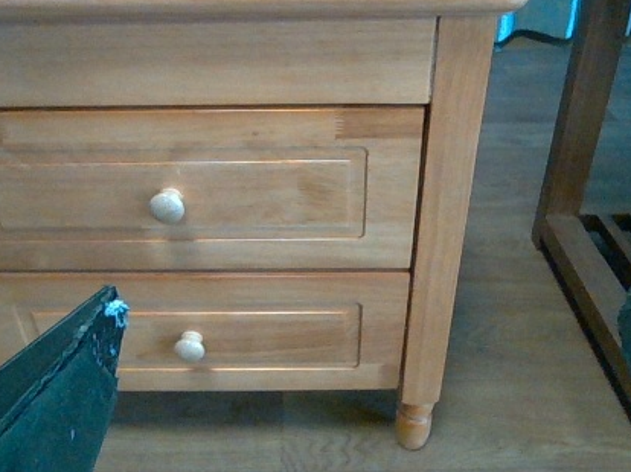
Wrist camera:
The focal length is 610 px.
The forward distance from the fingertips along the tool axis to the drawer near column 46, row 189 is 30.4 centimetres.
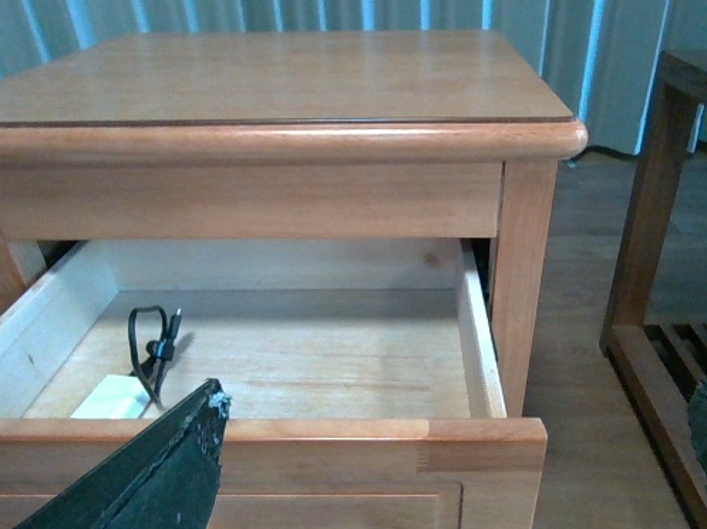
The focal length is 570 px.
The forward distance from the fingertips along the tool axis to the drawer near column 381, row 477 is 11.3 centimetres.
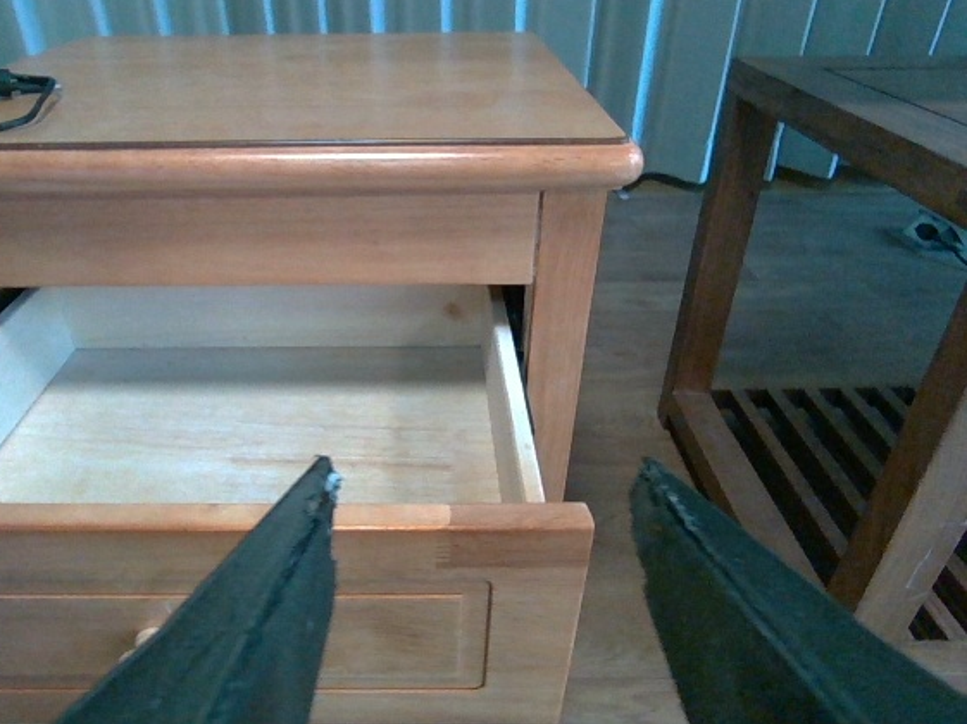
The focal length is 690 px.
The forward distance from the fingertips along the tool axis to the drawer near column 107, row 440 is 28.4 centimetres.
